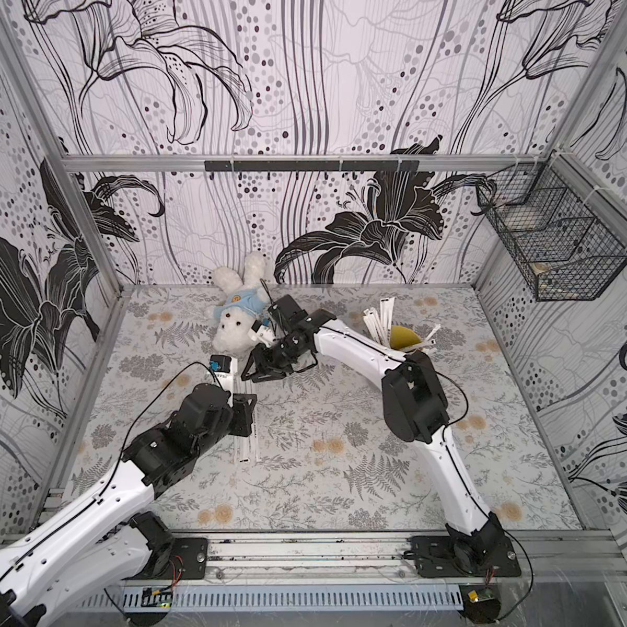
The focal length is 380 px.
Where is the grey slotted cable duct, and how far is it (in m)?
(337, 598), 0.713 m
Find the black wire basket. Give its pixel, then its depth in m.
(560, 232), 0.910 m
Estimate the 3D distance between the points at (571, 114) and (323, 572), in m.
1.110
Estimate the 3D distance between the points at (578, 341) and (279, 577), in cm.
82.8
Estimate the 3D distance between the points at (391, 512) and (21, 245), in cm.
97.4
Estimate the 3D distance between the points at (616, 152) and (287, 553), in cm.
104.9
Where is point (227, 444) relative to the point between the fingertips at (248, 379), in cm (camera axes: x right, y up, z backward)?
-4.8, -15.2, 2.4
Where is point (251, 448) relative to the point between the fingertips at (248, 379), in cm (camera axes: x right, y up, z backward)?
1.0, -15.6, 3.6
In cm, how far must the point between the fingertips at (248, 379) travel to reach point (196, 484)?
26.2
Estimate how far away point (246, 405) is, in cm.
66.9
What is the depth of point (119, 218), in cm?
106.8
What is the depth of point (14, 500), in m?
0.816
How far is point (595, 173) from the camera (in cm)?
82.1
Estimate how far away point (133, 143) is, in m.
0.915
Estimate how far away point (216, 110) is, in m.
0.865
